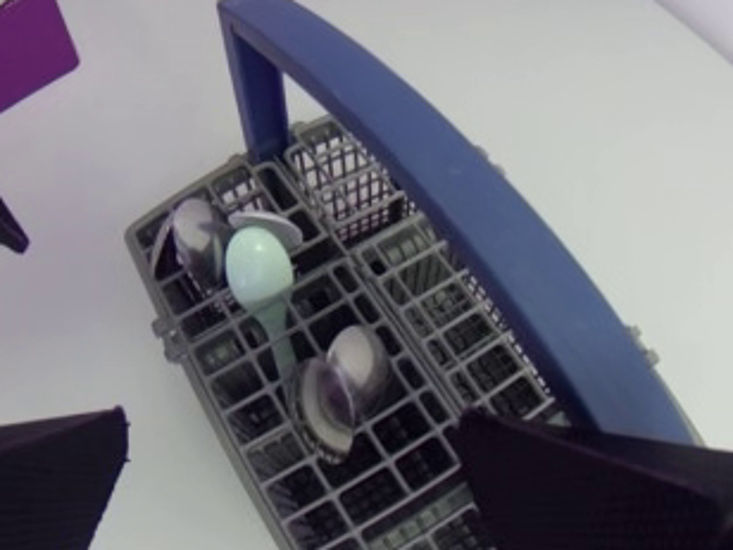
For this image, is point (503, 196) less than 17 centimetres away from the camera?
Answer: yes
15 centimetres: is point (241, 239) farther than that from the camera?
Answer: yes
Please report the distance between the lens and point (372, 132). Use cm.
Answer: 10.8 centimetres
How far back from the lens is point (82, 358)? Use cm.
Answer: 31.1 centimetres
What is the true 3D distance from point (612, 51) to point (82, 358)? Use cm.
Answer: 51.5 centimetres
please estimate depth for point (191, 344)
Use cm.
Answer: 18.8 centimetres
